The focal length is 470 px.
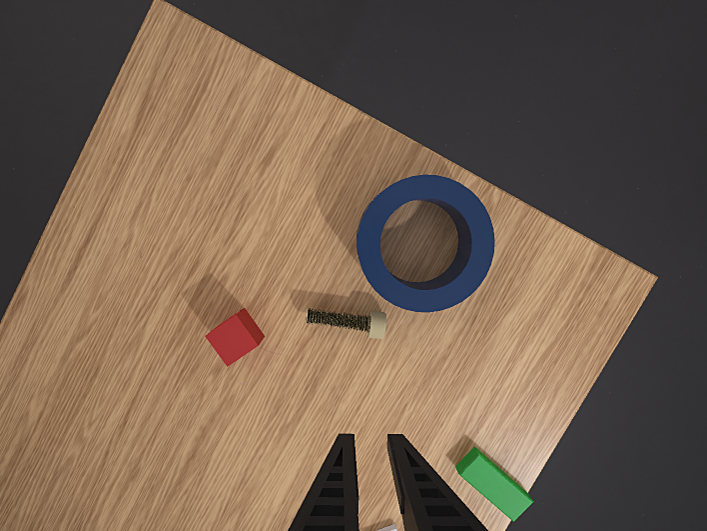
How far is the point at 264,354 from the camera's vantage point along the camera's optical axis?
1.452ft

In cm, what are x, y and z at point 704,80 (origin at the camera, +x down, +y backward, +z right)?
(-41.0, -103.7, 77.9)

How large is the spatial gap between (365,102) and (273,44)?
236 millimetres

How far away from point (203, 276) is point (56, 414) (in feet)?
0.640

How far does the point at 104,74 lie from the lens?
1.019m

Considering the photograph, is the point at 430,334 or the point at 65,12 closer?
the point at 430,334

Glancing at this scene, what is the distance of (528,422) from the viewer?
1.486ft

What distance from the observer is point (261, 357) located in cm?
44.3

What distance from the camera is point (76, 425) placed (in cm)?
44.7

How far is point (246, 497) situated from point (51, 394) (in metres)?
0.210

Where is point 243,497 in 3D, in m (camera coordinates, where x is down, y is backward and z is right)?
(0.226, -0.457, -0.108)

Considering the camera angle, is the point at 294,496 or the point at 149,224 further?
the point at 294,496

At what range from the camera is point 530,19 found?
1.019m

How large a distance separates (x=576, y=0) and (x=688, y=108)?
0.347m

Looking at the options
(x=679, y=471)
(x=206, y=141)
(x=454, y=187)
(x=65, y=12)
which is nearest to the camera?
(x=454, y=187)

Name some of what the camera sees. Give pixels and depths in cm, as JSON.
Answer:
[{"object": "block", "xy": [493, 484], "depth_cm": 44.2}, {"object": "cube", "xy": [235, 337], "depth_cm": 40.7}, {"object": "bolt", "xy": [351, 321], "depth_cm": 42.3}]

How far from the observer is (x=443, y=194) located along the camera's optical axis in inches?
15.04

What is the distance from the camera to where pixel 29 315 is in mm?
436
